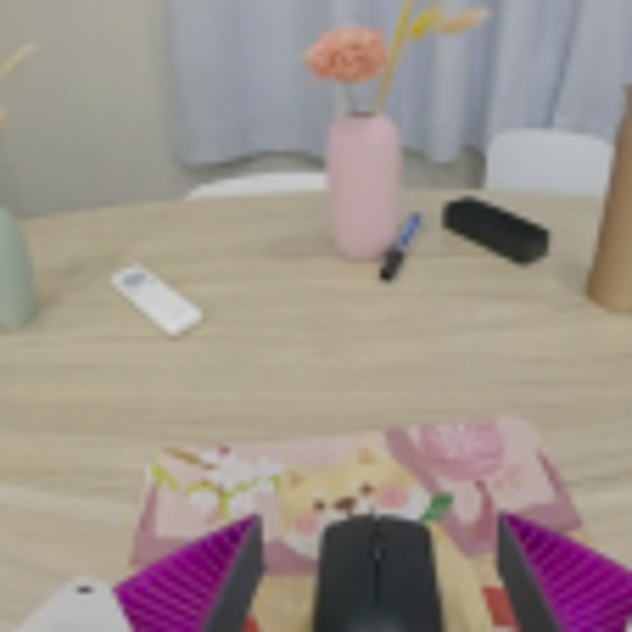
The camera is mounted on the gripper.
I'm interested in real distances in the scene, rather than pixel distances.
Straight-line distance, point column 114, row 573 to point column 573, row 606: 24 cm.
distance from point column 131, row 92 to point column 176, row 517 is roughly 101 cm
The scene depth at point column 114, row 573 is 23 cm.
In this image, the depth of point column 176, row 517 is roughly 26 cm.
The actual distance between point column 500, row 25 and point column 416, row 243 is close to 63 cm.
